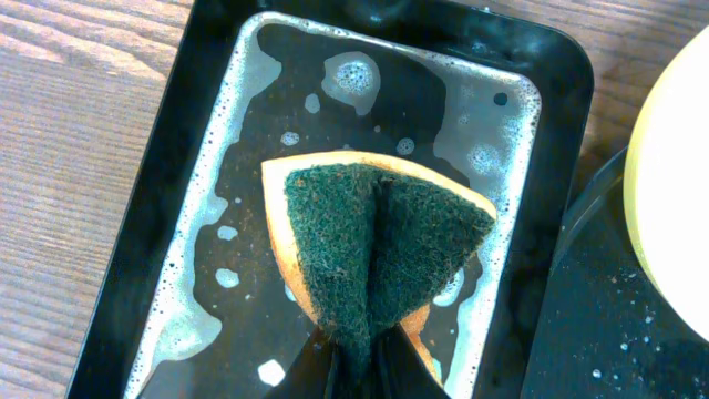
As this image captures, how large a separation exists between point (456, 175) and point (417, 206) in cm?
11.6

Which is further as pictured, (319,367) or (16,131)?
(16,131)

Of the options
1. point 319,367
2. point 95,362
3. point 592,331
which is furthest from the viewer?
point 592,331

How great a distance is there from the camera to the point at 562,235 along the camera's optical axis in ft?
0.508

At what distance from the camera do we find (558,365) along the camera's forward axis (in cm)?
18.3

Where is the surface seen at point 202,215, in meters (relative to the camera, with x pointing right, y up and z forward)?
(-0.083, -0.008, 0.191)

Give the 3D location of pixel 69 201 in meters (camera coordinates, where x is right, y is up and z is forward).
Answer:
(-0.161, 0.000, 0.198)

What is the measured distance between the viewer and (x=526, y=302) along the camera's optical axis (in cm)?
16.5

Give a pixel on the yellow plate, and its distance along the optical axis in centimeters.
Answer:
(677, 211), 17.2 centimeters

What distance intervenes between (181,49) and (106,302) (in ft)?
0.385

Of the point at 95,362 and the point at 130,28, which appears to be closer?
the point at 95,362

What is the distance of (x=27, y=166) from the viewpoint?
0.200m

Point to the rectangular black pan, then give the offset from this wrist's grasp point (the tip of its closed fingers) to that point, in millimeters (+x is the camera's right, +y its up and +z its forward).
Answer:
(199, 222), offset (-83, 22, 96)

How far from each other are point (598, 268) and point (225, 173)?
0.204 meters

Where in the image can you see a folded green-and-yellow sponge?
(377, 244)

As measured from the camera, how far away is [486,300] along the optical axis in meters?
0.186

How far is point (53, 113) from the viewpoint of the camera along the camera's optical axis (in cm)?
20.2

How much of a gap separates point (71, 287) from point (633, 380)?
30.1cm

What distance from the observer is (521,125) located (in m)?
0.193

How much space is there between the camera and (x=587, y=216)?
18.8 centimetres
